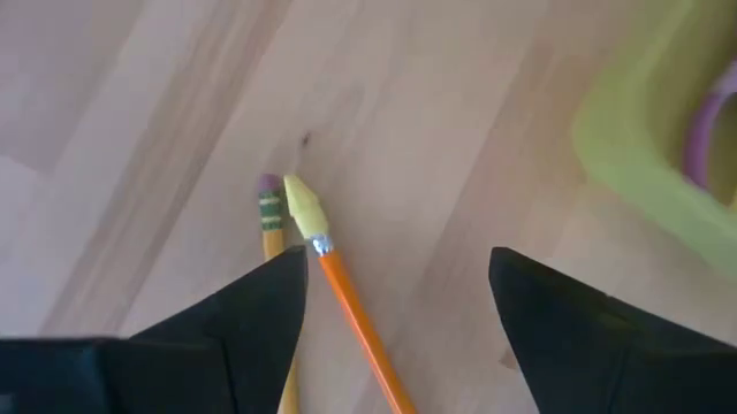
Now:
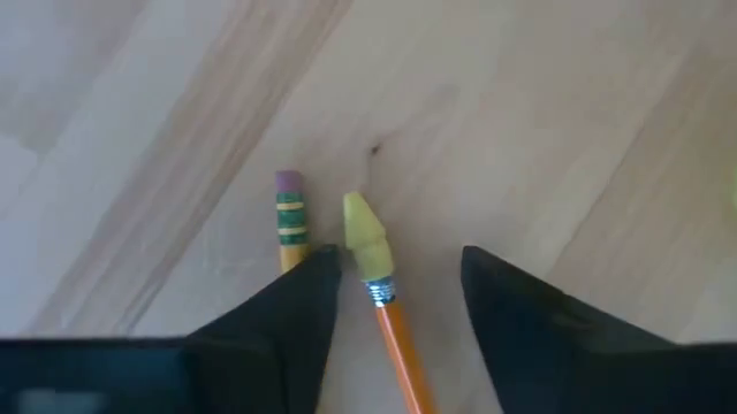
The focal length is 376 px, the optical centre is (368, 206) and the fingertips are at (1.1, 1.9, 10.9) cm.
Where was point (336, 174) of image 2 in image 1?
[279, 161]
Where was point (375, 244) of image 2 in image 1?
[310, 208]
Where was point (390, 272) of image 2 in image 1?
[326, 230]
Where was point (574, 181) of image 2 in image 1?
[452, 158]
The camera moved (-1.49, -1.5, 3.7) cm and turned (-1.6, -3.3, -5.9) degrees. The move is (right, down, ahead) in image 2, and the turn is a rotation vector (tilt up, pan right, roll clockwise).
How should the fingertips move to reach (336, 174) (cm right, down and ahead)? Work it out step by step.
In image 1: (279, 161)
Lens distortion: small
Corrected for the turn = (279, 161) rotated by (1.6, 3.3, 5.9) degrees = (307, 143)
Disparity in y = 143 - 174 = -31 px
Pixels from centre = 143 - 206 = -63 px
Depth = (focal length × move down - pixels from centre × move ahead) / disparity = (376 × (-1.5) - (-63) × 3.7) / (-31) = (-564 - (-233.1)) / (-31) = -330.9 / (-31) = 10.7 cm
Right of the camera = (x - centre x) × depth / focal length = (336 - 368) × 10.7 / 376 = -0.9 cm
Down from the camera = (y - centre y) × depth / focal length = (174 - 206) × 10.7 / 376 = -0.9 cm
Offset = (right, down, depth) - fingertips = (-0.9, -0.9, 10.7) - (1.1, 1.9, 10.9) = (-2.0, -2.8, -0.2) cm
Is that point where the fingertips would close? no
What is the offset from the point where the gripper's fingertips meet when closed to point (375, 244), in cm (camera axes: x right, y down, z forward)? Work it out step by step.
In image 1: (310, 208)
Lens distortion: small
Corrected for the turn = (310, 208) rotated by (1.6, 3.3, 5.9) degrees = (333, 193)
Disparity in y = 193 - 244 = -51 px
Pixels from centre = 193 - 206 = -13 px
Depth = (focal length × move down - pixels from centre × move ahead) / disparity = (376 × (-1.5) - (-13) × 3.7) / (-51) = (-564 - (-48.1)) / (-51) = -515.9 / (-51) = 10.1 cm
Right of the camera = (x - centre x) × depth / focal length = (375 - 368) × 10.1 / 376 = 0.2 cm
Down from the camera = (y - centre y) × depth / focal length = (244 - 206) × 10.1 / 376 = 1.0 cm
Offset = (right, down, depth) - fingertips = (0.2, 1.0, 10.1) - (1.1, 1.9, 10.9) = (-0.9, -0.9, -0.8) cm
Is that point where the fingertips would close? maybe
